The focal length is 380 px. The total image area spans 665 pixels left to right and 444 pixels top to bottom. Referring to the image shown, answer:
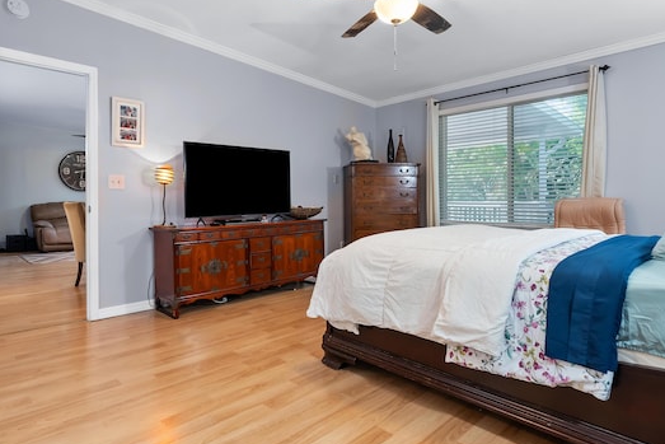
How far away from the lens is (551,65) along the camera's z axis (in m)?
4.15

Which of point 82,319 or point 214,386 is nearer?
point 214,386

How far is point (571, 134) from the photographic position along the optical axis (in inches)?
162

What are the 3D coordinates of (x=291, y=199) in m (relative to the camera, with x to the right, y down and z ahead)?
(-0.50, -0.28, 4.59)

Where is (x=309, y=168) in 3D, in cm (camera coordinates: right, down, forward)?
(-30, -68, 481)

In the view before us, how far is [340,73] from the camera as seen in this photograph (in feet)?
14.9

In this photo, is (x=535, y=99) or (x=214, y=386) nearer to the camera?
(x=214, y=386)

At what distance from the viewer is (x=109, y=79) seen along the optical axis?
10.0 ft

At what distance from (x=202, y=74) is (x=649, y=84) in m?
4.25

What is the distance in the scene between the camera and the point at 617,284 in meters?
1.32

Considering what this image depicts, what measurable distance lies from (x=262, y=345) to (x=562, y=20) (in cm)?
358

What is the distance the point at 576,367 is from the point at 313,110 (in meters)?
4.10

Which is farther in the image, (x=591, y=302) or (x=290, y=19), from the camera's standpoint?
(x=290, y=19)

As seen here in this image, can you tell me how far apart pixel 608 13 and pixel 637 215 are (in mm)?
1871

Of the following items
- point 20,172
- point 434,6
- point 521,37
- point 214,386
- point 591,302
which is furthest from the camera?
point 20,172

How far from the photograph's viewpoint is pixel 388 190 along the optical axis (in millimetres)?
4904

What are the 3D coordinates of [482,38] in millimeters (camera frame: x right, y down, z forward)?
(1416, -1739, 3574)

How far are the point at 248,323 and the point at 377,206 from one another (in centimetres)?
244

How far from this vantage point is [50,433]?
1.61 m

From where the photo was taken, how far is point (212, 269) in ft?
11.0

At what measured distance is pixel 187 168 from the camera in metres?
3.37

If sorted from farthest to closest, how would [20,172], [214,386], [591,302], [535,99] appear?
[20,172]
[535,99]
[214,386]
[591,302]

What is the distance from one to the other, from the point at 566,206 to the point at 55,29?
4.65 metres
